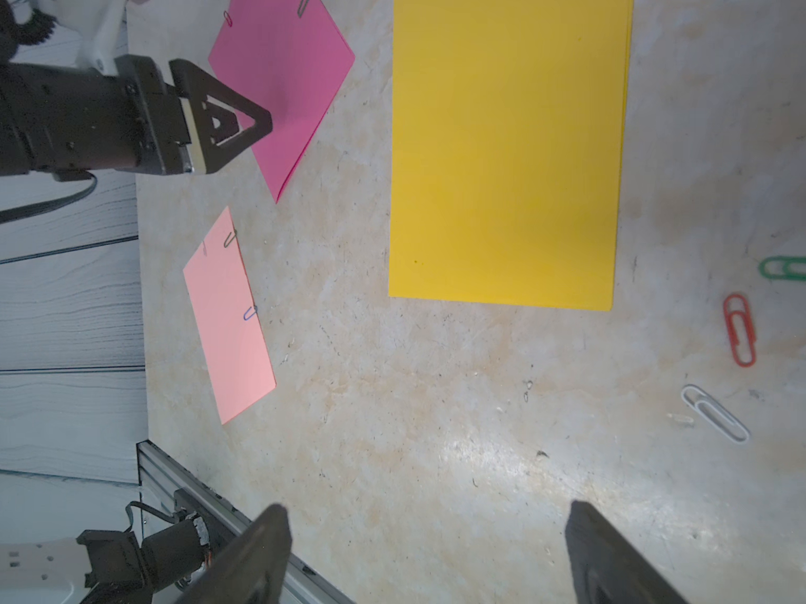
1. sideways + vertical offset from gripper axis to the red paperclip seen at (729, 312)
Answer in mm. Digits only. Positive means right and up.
[121, 22]
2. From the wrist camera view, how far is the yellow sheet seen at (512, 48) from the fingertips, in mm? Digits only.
211
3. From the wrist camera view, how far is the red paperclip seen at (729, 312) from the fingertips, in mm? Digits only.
140
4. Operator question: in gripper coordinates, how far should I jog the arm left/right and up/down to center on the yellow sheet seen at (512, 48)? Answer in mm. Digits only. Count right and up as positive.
[42, 120]
